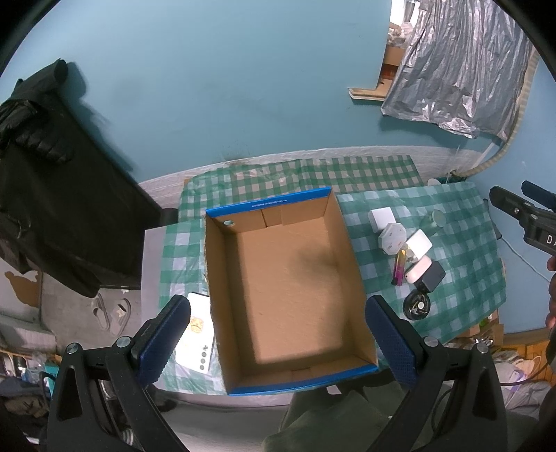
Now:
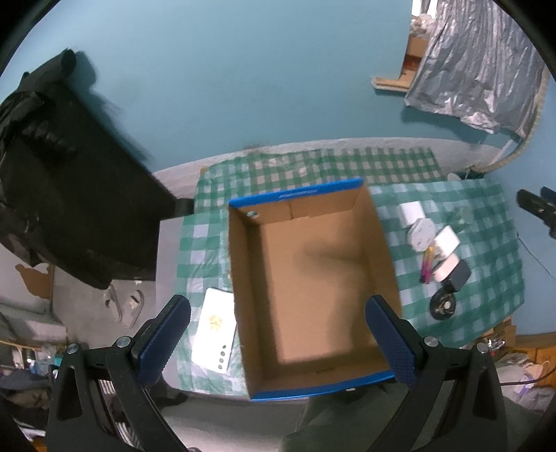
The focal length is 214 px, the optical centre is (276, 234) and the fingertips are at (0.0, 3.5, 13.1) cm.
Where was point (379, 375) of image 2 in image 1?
[350, 372]
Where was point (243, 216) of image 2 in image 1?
[221, 224]
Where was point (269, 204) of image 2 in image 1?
[243, 214]
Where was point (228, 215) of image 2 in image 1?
[205, 224]
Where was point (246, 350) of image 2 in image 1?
[222, 350]
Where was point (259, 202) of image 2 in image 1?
[234, 211]
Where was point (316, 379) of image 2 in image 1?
[290, 377]
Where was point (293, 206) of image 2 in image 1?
[266, 215]
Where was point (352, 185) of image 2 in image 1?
[321, 193]
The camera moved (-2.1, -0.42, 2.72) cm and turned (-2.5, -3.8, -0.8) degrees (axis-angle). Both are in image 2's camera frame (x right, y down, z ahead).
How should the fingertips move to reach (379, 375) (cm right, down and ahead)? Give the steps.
Same point in image 1: (350, 372)
Lens distortion: too large to triangulate
Estimated depth ≈ 21.9 cm
Right of the camera ≈ 14.2 cm
Down from the camera ≈ 19.3 cm
From the fingertips = (right, down, depth) - fingertips = (14.2, 19.3, 21.9) - (0.0, 3.5, 13.1) = (14.2, 15.8, 8.8) cm
Would closing now pinch that exact spot? no
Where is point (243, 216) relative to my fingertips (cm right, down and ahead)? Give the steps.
Same point in image 1: (221, 224)
Lens distortion: small
Corrected for the turn = (221, 224) rotated by (2.5, 3.8, 0.8) degrees = (236, 214)
Shift in x = 236 - 243 = -7 px, too small to triangulate
Estimated depth ≈ 37.1 cm
Right of the camera = (x - centre x) × depth / focal length = (243 - 276) × 37.1 / 214 = -5.7 cm
Down from the camera = (y - centre y) × depth / focal length = (216 - 234) × 37.1 / 214 = -3.1 cm
From the fingertips = (right, down, depth) - fingertips = (-5.7, -3.1, 37.1) - (0.0, 3.5, 13.1) = (-5.7, -6.6, 24.0) cm
Would closing now pinch that exact spot? no
